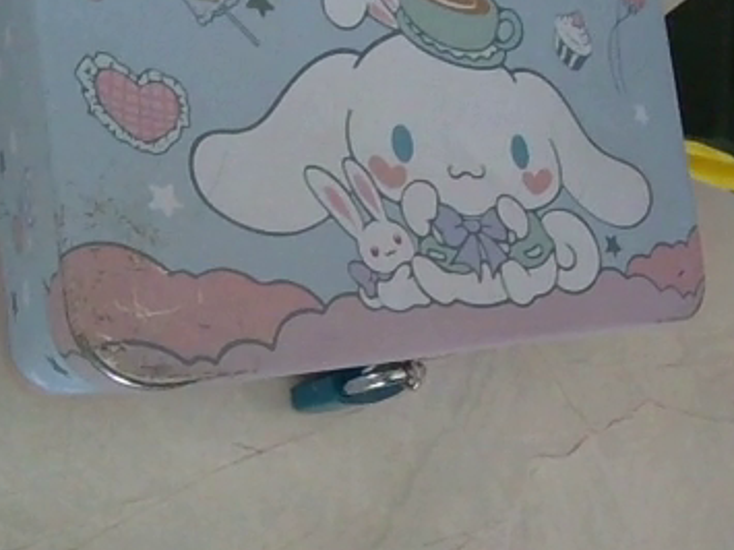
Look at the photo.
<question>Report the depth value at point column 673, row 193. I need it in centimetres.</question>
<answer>Roughly 22.6 cm.</answer>
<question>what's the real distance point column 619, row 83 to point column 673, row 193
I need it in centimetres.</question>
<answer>It's about 3.4 cm.</answer>
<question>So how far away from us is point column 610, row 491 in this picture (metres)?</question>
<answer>Its depth is about 0.296 m.</answer>
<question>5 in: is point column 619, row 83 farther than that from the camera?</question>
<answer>yep</answer>
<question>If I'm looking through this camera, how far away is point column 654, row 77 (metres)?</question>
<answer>Estimated at 0.230 m.</answer>
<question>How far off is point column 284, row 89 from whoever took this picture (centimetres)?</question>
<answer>Estimated at 16.3 cm.</answer>
